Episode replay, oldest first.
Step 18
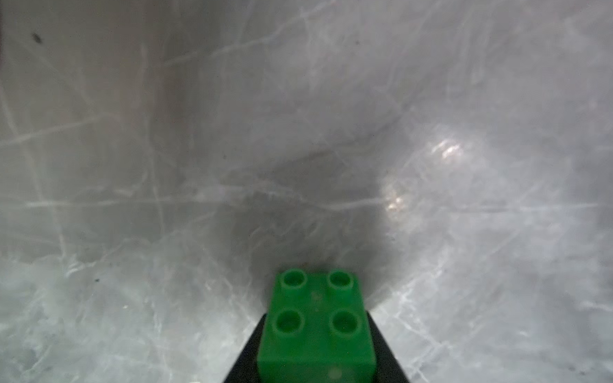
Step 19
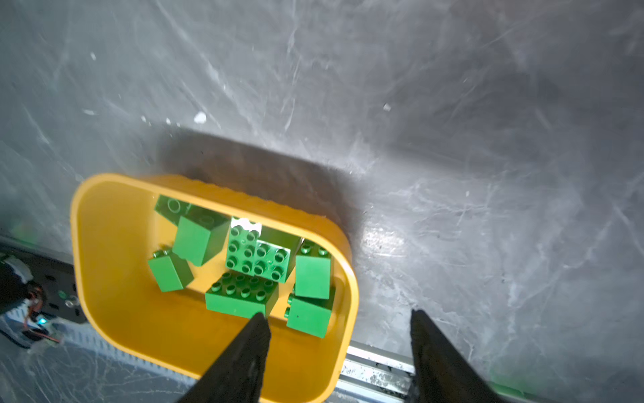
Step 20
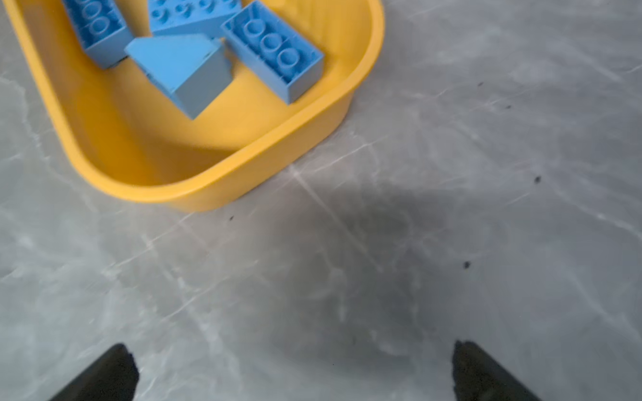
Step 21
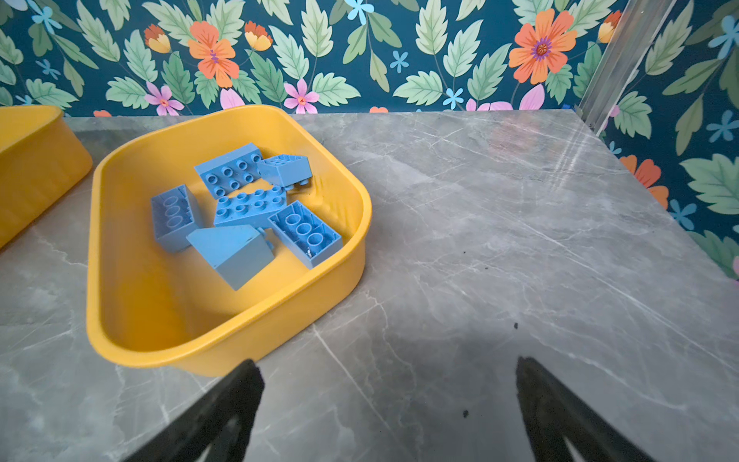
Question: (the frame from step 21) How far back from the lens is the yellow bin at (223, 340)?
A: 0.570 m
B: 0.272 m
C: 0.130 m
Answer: C

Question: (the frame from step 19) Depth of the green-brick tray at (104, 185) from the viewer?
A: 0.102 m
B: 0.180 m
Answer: B

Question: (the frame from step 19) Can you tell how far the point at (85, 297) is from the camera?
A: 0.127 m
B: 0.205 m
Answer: B

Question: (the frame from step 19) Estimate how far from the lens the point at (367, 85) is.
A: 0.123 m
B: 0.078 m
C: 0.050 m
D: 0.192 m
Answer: D

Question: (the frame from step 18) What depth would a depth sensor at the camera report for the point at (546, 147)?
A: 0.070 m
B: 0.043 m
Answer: A

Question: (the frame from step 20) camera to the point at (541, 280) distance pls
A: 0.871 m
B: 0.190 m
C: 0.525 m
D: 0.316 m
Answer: B

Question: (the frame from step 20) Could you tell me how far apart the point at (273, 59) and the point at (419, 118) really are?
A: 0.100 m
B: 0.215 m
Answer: A

